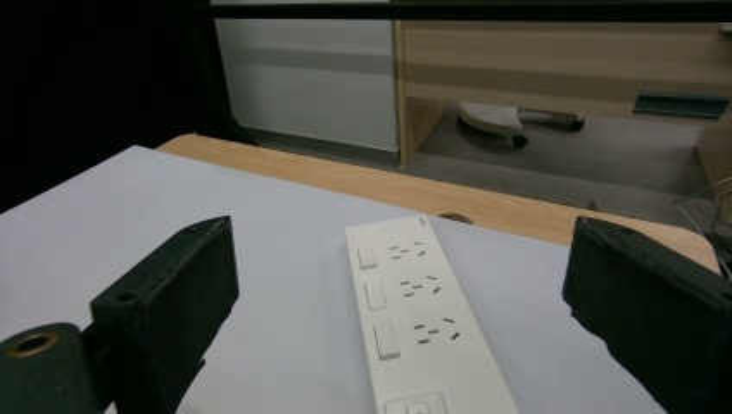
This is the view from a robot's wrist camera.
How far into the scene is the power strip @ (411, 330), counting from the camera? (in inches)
10.9 inches
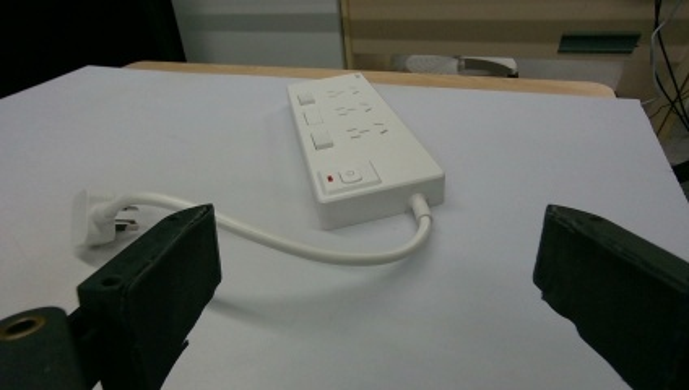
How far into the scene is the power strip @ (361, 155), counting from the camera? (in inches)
10.2 inches
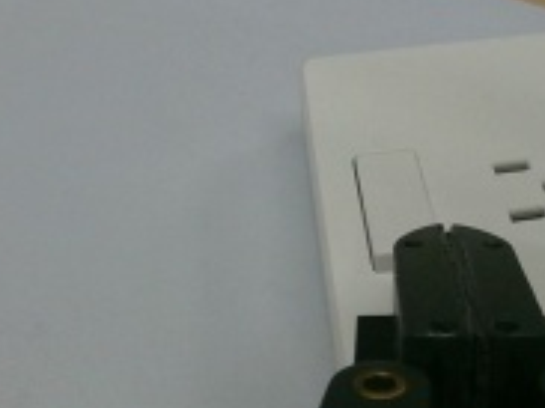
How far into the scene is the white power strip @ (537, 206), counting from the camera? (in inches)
4.9 inches
